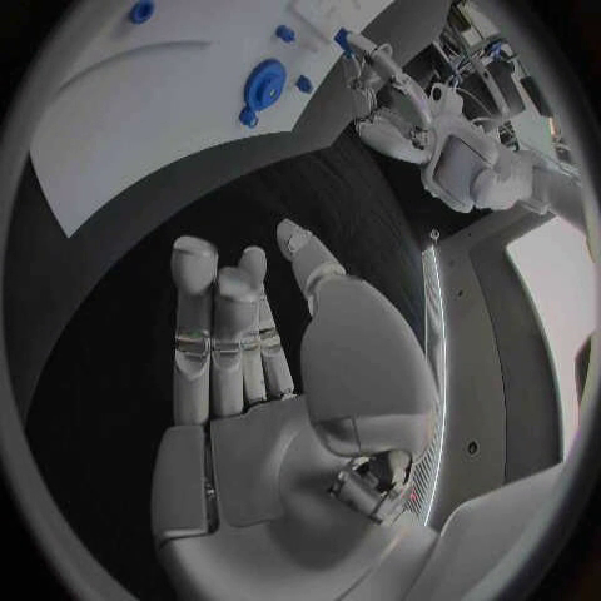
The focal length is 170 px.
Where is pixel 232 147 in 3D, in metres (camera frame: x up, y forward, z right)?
(0.193, 0.214, -0.100)

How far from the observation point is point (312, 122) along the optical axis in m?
0.331

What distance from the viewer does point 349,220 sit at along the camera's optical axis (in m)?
1.175

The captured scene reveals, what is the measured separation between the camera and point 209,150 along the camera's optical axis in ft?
0.599

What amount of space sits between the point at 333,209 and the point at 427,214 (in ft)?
7.618

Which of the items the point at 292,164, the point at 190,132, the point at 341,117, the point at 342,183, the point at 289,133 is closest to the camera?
the point at 190,132

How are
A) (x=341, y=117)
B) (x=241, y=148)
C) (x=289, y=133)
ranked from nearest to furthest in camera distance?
(x=241, y=148) → (x=289, y=133) → (x=341, y=117)

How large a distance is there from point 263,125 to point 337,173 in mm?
1262

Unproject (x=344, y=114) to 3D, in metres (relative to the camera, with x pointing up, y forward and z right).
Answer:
(0.479, 0.407, 0.157)

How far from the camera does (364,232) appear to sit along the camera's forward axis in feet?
4.183

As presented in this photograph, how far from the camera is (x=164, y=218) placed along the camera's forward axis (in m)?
0.200

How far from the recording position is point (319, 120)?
350 mm

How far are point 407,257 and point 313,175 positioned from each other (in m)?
1.539

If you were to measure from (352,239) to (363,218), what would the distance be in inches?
13.13

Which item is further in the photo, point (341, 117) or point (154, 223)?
point (341, 117)

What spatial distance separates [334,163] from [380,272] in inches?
33.09

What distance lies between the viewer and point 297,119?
26.7cm

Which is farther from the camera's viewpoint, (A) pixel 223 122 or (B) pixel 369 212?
(B) pixel 369 212

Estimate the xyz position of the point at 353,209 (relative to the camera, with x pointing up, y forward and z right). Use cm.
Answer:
(58.3, 124.8, 46.4)

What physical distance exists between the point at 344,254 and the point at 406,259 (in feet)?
4.204

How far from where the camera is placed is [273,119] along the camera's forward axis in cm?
22.1

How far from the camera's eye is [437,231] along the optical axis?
2.200 meters

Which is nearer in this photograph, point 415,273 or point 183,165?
point 183,165
